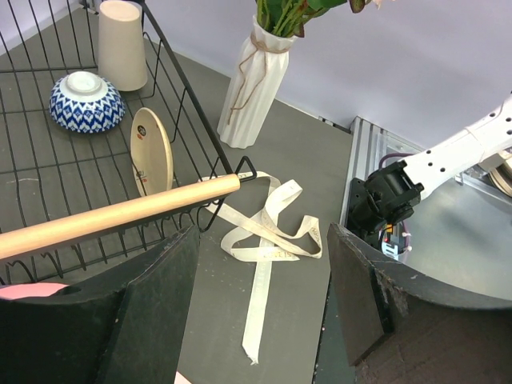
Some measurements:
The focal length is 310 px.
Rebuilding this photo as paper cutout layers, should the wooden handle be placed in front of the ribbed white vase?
Yes

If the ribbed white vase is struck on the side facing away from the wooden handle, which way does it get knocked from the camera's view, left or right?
Left

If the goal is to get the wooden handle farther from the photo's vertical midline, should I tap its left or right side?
Right

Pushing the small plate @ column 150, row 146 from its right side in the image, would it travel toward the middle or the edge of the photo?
The edge

